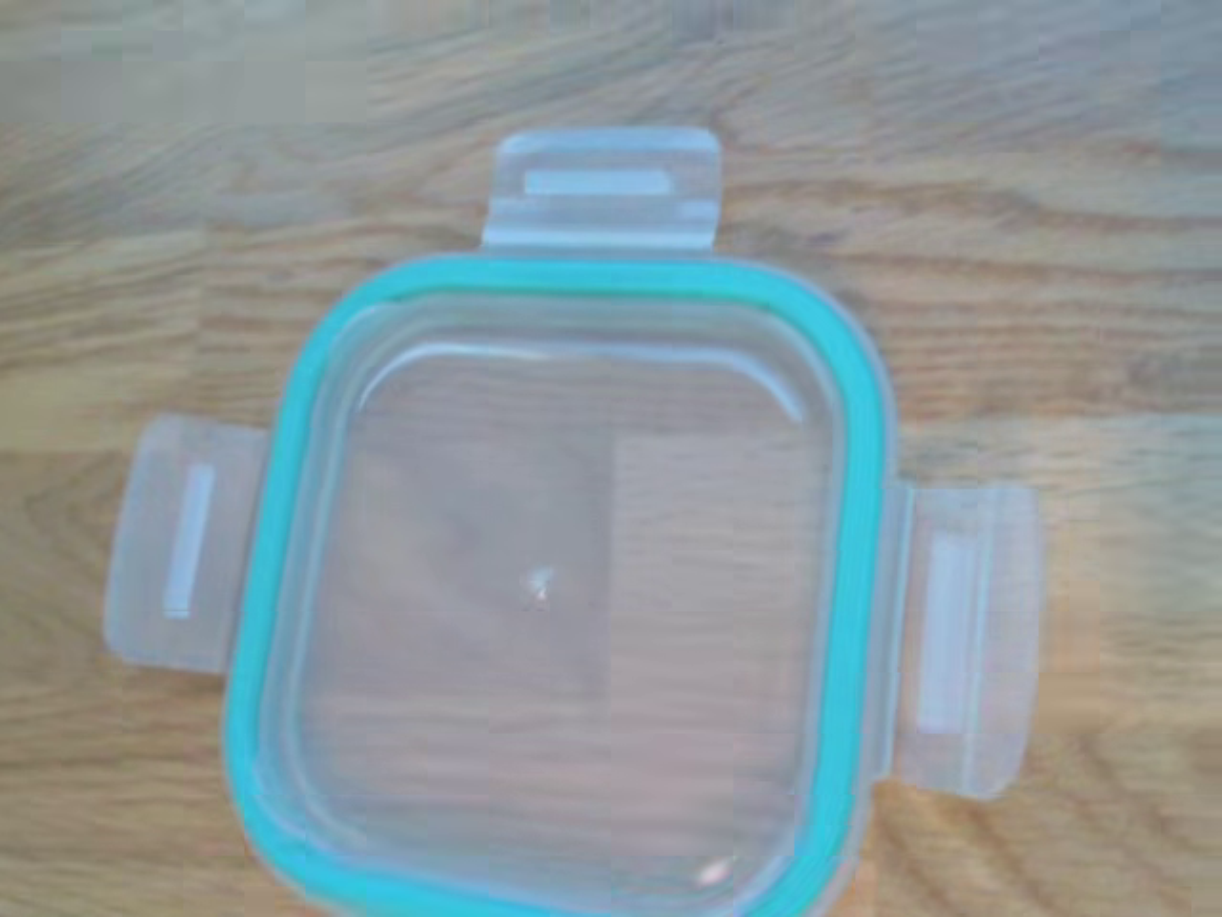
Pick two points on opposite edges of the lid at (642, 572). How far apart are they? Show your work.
Physical size ≈ 13.4 cm
Edge pixels: (281, 415), (897, 683)
Size in the image = √((897 − 281)² + (683 − 415)²) = 672 px
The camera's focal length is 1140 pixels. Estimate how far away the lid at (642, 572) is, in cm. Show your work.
Depth = focal length × physical size ÷ size in the image = 1140 × 13.4 ÷ 672 = 22.7 cm
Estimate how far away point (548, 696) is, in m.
0.220
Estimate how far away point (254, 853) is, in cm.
23.3
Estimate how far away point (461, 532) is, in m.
0.232
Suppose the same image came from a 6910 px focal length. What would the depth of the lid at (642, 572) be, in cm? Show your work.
Depth = focal length × physical size ÷ size in the image = 6910 × 13.4 ÷ 672 = 137.8 cm
